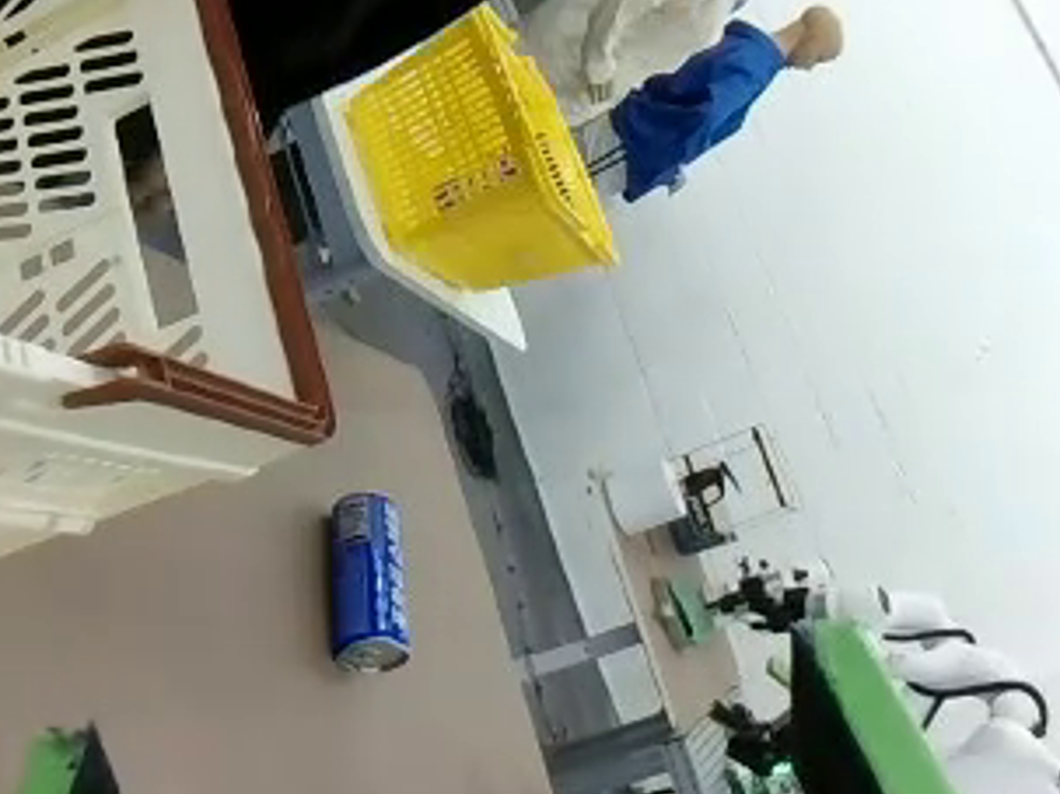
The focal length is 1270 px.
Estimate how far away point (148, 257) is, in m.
0.577
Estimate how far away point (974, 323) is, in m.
4.107
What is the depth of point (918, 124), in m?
4.302
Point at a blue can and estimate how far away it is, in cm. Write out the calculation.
Pixel: (369, 526)
Endpoints: (361, 494), (372, 668)
Size in the image = √((372 − 361)² + (668 − 494)²) = 174 px
Physical size ≈ 13.3 cm
Depth = focal length × physical size ÷ size in the image = 1270 × 13.3 ÷ 174 = 97.1 cm
